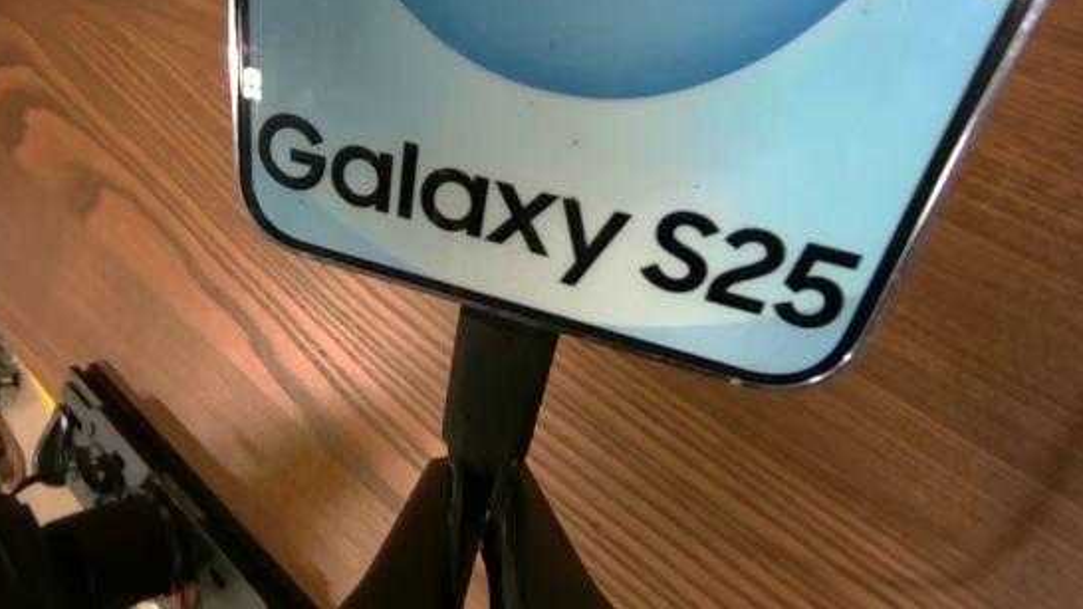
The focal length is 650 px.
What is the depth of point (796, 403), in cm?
25.5
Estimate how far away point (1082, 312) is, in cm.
21.5
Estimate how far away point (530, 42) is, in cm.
5.9
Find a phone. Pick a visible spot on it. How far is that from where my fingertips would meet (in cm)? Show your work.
Where the fingertips would meet: at (478, 487), depth ≈ 9.5 cm
Phone: at (611, 106), depth ≈ 5.9 cm
Forward = object depth − fingertip depth = 5.9 − 9.5 = -3.6 cm
Right of the fingertips ≈ 1.2 cm
Down from the fingertips ≈ -4.8 cm
Total distance = √(forward² + right² + down²) = √((-3.6)² + 1.2² + (-4.8)²) = 6.1 cm
